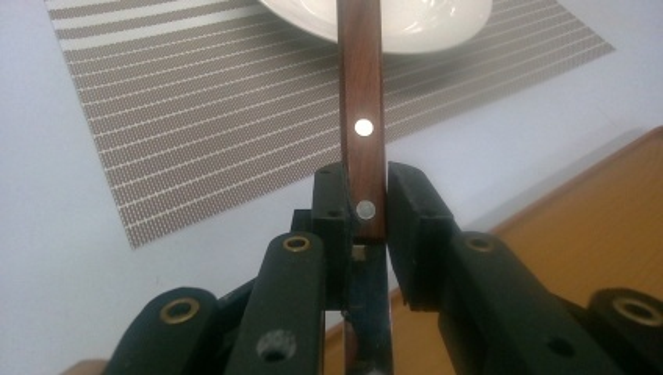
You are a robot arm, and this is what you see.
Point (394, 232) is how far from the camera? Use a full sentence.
In camera coordinates, point (394, 232) has a depth of 9.4 centimetres.
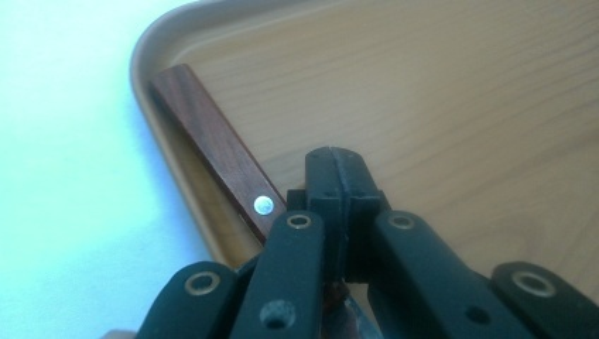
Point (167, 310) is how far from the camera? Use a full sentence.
In camera coordinates, point (167, 310) has a depth of 5.3 centimetres.
